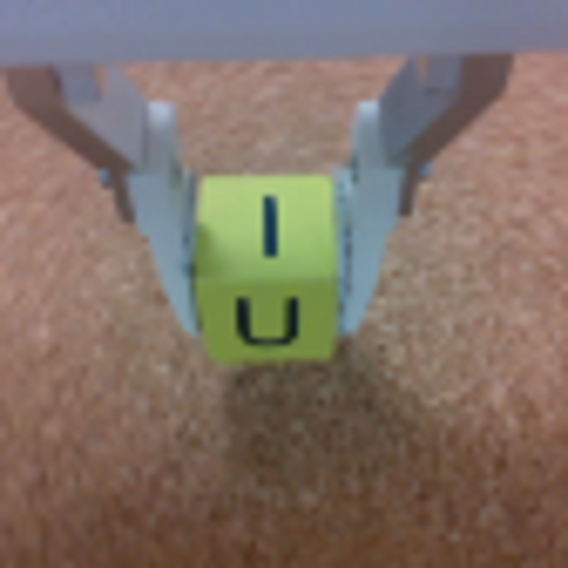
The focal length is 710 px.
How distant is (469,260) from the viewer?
0.235m

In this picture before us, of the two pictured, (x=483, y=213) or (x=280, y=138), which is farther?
(x=280, y=138)

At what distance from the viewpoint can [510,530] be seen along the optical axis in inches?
7.30

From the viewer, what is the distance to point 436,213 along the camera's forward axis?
247 millimetres

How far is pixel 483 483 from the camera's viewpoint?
0.633 ft

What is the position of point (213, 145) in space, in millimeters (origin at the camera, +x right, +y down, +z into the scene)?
(-30, -54, 274)

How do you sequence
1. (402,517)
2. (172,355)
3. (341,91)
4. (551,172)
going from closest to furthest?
(402,517)
(172,355)
(551,172)
(341,91)

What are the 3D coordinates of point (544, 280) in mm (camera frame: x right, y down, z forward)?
(81, -1, 229)

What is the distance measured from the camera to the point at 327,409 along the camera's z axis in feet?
0.682

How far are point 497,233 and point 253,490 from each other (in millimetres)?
118

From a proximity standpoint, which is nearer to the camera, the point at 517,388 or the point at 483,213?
the point at 517,388

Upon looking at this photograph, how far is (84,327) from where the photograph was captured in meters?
0.229

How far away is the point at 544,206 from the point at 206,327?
12.7 centimetres

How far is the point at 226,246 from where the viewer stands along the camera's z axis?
7.00 inches

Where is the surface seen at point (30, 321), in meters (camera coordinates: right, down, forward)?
(-0.084, 0.012, 0.232)

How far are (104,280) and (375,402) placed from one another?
0.099 m

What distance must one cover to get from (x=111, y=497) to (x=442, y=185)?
0.495 feet

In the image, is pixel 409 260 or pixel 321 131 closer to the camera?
pixel 409 260

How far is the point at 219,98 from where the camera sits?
0.947ft

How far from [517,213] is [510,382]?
0.215ft

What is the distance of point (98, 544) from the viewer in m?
0.190

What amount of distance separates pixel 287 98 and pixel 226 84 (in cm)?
2.7

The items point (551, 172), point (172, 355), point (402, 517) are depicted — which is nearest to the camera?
point (402, 517)
